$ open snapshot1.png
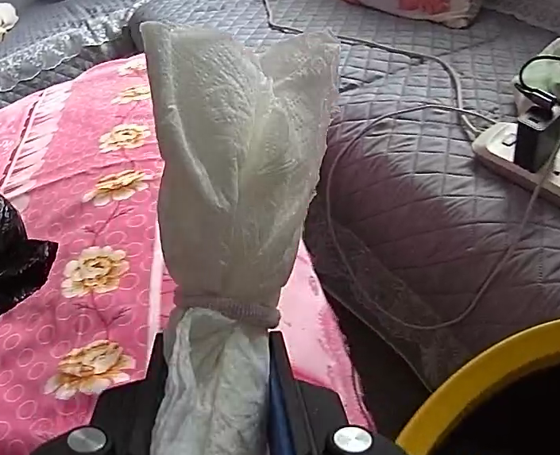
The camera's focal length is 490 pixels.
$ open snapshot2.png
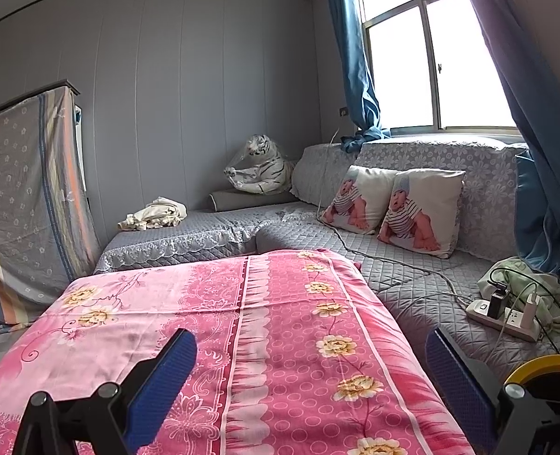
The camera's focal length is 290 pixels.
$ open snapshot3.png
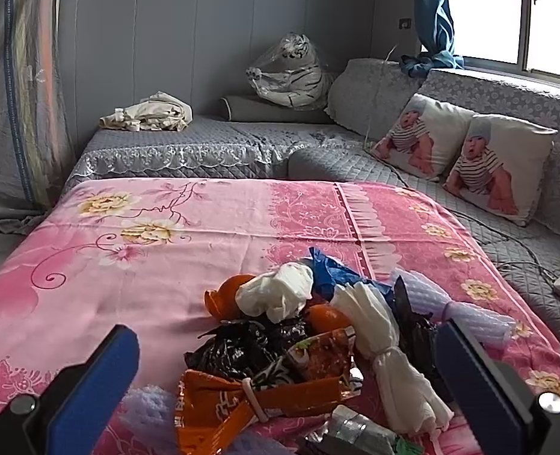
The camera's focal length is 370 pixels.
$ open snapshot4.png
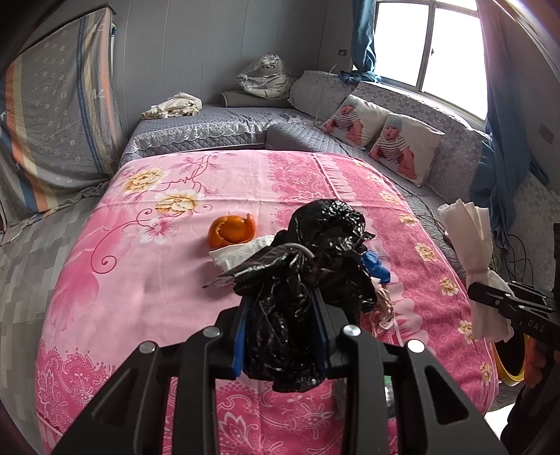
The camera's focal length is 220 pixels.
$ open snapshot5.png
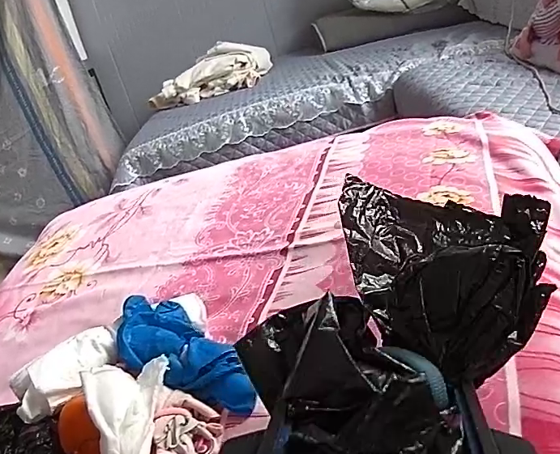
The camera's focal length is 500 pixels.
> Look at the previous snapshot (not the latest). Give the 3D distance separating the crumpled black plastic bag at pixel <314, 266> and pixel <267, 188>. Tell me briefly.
About 33.4 cm, straight-line.
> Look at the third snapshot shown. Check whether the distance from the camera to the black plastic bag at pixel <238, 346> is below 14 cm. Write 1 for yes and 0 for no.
0
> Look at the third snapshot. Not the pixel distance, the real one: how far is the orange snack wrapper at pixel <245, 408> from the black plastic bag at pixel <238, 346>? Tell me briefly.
Estimated: 7.7 cm.
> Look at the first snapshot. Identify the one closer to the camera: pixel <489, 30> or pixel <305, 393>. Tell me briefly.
Pixel <305, 393> is closest.
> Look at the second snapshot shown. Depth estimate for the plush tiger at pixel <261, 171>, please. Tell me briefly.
About 240.0 cm from the camera.
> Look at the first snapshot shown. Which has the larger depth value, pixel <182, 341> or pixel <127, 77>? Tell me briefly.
It's pixel <127, 77>.
